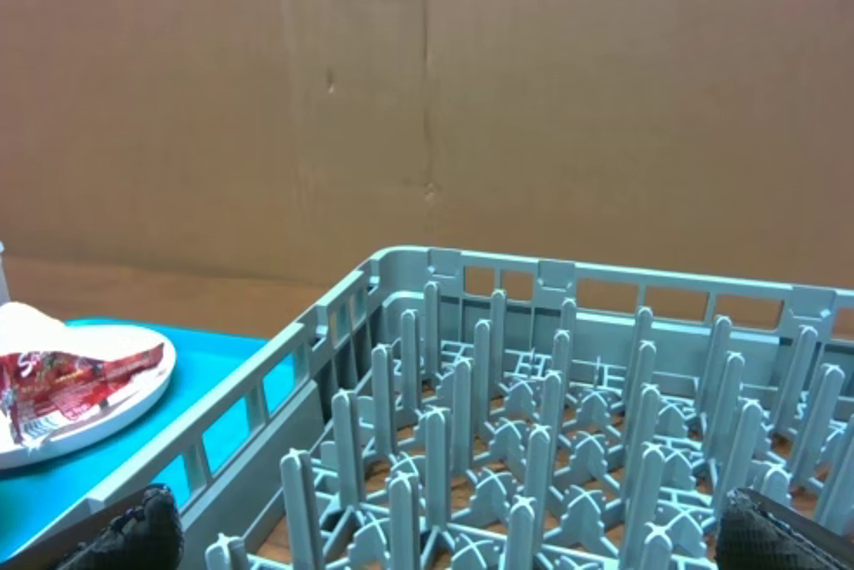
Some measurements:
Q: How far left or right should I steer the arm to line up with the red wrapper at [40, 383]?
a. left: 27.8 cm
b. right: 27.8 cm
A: a
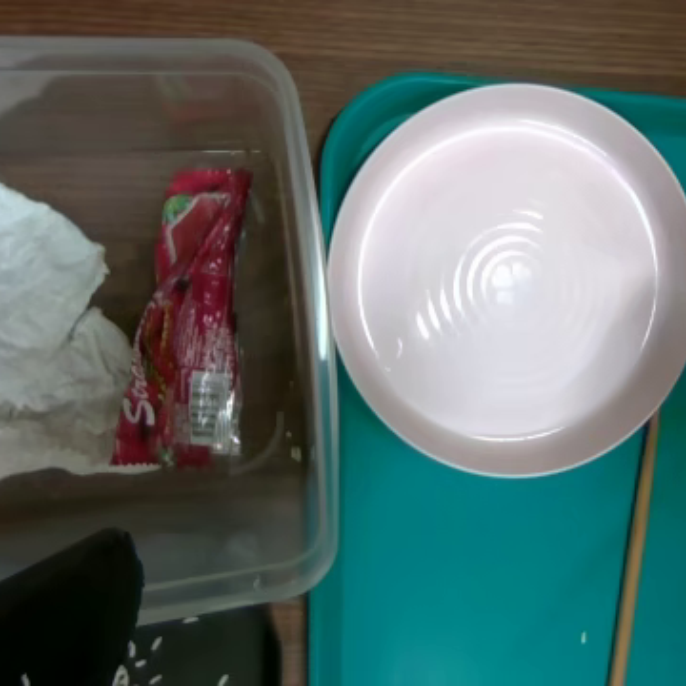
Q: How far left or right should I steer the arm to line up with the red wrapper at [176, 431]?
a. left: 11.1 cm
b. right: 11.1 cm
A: a
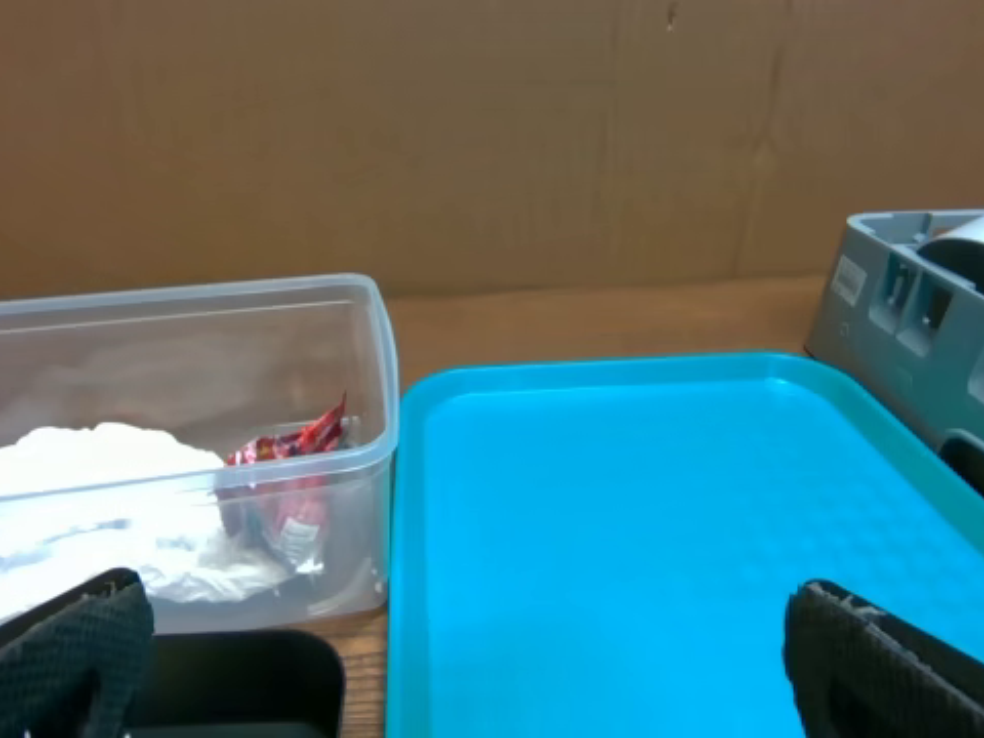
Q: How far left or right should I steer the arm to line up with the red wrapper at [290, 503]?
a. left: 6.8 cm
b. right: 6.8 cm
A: a
